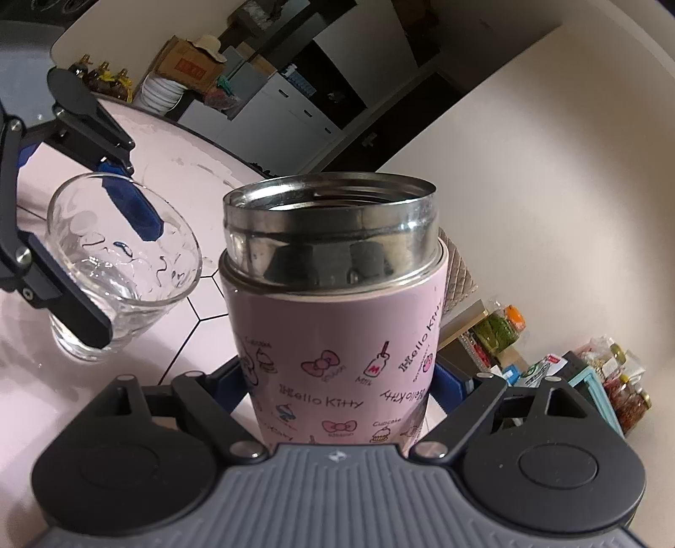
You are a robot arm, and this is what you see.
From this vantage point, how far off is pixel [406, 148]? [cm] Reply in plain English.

I'd estimate 125 cm.

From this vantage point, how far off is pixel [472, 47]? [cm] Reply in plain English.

I'd estimate 197 cm.

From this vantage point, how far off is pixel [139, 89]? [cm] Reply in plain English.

I'd estimate 140 cm.

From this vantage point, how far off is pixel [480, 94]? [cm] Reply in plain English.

I'd estimate 111 cm.

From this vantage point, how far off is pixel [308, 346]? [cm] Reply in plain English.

I'd estimate 8 cm.

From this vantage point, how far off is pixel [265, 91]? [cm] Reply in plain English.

I'd estimate 183 cm.

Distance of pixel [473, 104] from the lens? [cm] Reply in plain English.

112 cm from the camera.

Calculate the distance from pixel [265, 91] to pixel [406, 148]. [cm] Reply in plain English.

The distance is about 123 cm.

